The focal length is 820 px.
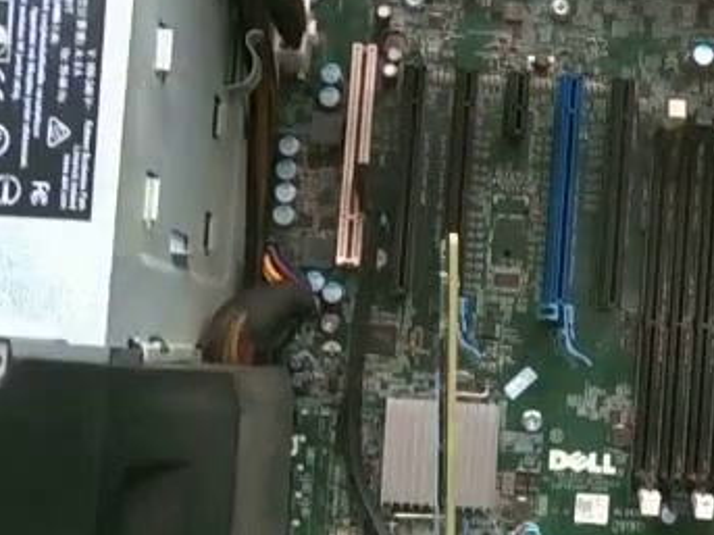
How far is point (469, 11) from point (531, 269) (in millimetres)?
107

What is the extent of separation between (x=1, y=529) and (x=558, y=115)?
243 millimetres

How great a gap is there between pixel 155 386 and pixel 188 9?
0.361 feet

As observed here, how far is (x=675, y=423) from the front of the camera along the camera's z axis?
1.016 ft

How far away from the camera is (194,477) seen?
0.651 feet

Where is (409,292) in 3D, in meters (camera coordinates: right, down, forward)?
(0.021, 0.010, 0.326)

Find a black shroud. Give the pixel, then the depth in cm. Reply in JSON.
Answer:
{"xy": [44, 531], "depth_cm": 17.8}

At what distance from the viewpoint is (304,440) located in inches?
12.74

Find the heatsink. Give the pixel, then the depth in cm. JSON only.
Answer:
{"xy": [417, 448], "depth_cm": 30.9}

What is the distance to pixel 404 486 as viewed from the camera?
1.013ft

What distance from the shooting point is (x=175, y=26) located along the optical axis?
227 mm

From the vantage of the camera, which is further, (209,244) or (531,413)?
(531,413)

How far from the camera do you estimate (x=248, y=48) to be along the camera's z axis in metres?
0.295

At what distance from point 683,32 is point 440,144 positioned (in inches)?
4.23

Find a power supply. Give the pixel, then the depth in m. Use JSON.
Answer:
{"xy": [3, 96], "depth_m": 0.191}

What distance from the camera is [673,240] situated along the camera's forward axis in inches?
12.58

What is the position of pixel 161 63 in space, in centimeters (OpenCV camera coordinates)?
(-4.9, -5.1, 21.3)

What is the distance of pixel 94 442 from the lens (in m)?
0.180

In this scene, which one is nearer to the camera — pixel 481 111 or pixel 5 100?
pixel 5 100
